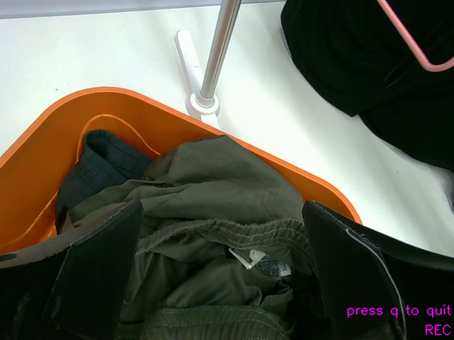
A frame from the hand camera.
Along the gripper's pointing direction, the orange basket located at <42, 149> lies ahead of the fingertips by 5.2 inches.
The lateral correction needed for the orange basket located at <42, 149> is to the left.
